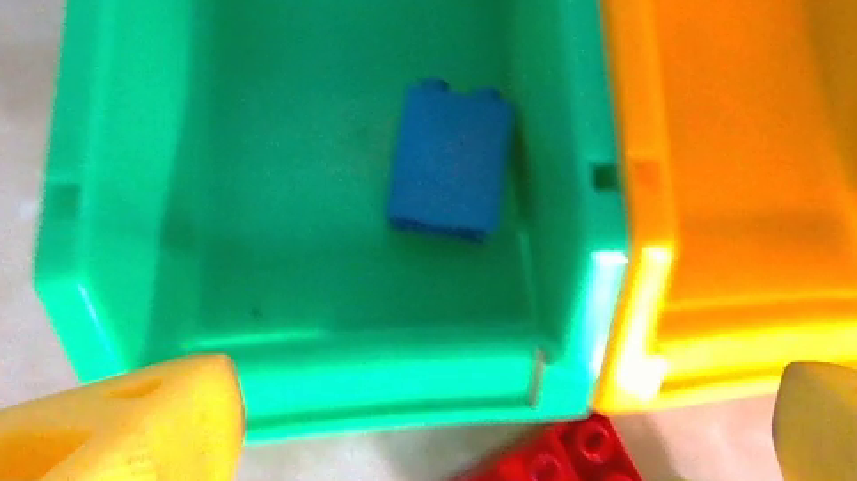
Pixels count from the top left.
1. Along the horizontal axis, is the gripper to the left of the orange-yellow plastic bin at (852, 192)? Return a boolean.
true
2. Answer left or right: which side of the small blue plastic studded brick at (453, 142) is the hand on in the photo?
right
